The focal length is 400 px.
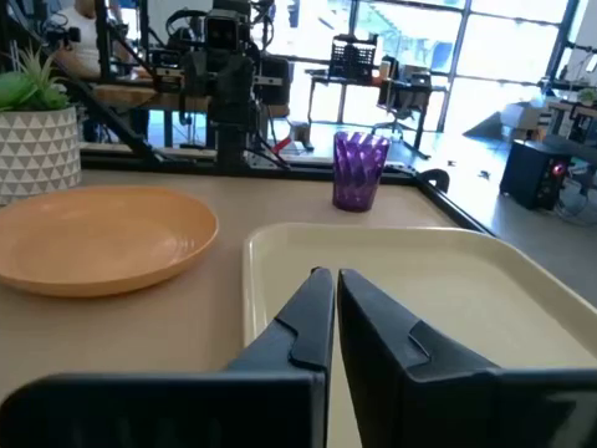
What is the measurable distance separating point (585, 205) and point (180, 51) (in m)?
3.966

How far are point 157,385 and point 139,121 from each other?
1.964 metres

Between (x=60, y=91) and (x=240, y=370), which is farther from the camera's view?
(x=60, y=91)

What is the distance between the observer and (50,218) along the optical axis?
51.5cm

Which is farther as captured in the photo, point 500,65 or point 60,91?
point 500,65

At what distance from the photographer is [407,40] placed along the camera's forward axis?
4396 mm

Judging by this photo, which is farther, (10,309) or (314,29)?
(314,29)

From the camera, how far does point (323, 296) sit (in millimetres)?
85

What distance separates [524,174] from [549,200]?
0.290 metres

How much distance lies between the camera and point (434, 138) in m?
4.835

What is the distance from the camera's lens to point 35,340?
0.331 m

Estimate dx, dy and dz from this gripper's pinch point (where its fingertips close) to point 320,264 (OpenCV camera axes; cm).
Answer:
(1.3, 3.0, 37.1)

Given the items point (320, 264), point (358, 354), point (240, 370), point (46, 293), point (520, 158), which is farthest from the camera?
point (520, 158)

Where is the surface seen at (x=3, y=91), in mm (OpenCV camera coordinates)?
(-383, -172, 524)

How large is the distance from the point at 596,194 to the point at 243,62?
4052mm

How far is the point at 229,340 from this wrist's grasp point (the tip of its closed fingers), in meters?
0.261

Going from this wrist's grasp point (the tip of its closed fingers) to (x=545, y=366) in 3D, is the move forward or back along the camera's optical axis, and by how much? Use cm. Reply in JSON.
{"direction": "forward", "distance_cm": 24.1}

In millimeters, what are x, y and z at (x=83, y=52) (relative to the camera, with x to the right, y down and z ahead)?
(-955, -761, 1796)

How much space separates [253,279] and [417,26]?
15.473 ft

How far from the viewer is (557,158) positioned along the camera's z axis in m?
3.107

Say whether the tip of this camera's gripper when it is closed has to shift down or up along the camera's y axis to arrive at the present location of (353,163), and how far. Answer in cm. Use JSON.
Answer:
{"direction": "up", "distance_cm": 11.3}

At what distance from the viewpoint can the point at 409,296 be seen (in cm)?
43.6

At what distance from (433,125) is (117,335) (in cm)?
504.4

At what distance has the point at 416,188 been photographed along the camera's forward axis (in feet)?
2.615

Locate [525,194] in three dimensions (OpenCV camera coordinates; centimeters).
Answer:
(190.4, -24.5, 332.8)

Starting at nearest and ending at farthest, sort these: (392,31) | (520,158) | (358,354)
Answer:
1. (358,354)
2. (520,158)
3. (392,31)

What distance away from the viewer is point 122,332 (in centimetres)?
34.5
